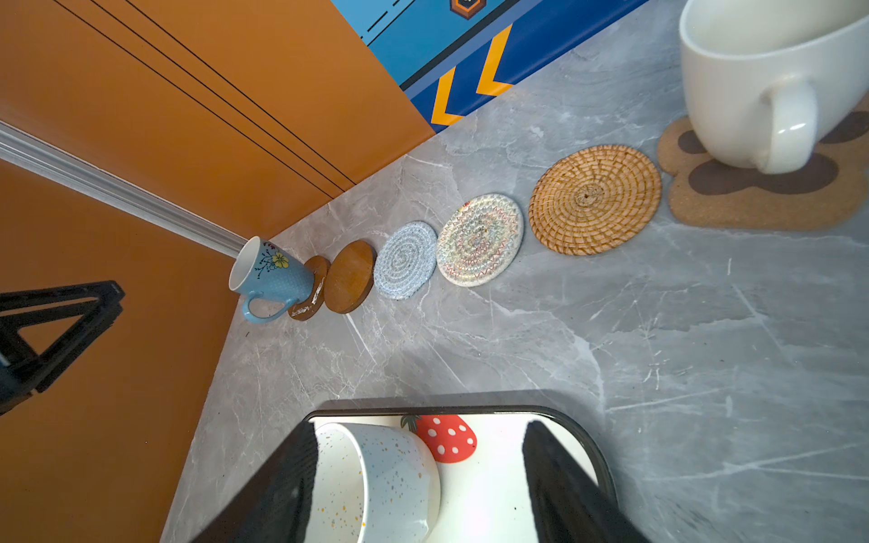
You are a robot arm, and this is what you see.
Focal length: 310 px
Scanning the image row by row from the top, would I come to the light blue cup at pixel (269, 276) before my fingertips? Yes.
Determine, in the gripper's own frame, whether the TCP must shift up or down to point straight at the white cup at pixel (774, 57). It's up.
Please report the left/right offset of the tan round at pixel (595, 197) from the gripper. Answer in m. Should be 0.158 metres right.
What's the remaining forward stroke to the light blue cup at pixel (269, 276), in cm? It's 32.9 centimetres.
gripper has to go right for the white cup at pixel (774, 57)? yes
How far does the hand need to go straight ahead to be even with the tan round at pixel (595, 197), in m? 0.206 metres or so.
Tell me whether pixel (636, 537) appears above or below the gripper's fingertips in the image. Pixel (636, 537) appears below the gripper's fingertips in the image.
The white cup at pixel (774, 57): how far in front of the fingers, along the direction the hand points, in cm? 10.0 centimetres along the approach axis.
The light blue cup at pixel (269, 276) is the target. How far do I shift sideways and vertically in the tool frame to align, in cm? It's 22.0 centimetres left and 12.8 centimetres down.
